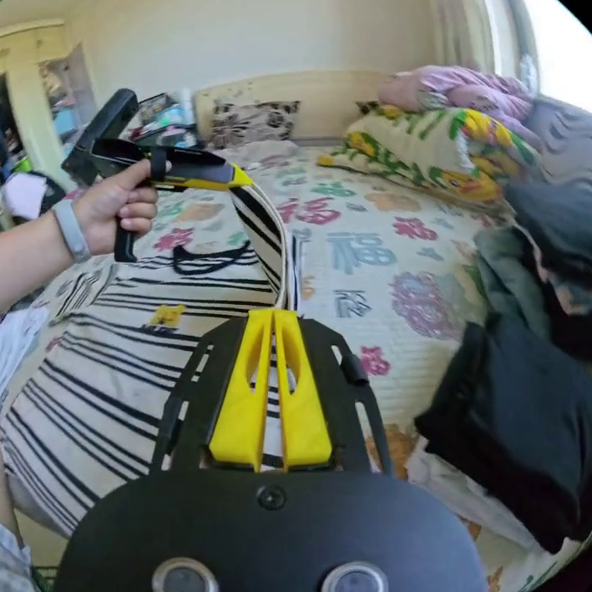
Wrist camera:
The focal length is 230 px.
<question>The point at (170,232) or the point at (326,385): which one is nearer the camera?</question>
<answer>the point at (326,385)</answer>
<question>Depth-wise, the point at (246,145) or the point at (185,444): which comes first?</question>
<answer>the point at (185,444)</answer>
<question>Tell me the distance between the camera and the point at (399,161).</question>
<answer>94.1 cm</answer>
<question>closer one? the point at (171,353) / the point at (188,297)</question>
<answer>the point at (171,353)</answer>
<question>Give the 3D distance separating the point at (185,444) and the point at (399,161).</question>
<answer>122.3 cm</answer>
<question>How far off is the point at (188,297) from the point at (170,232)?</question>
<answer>40.7 cm</answer>
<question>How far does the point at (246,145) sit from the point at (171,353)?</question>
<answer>165.2 cm</answer>
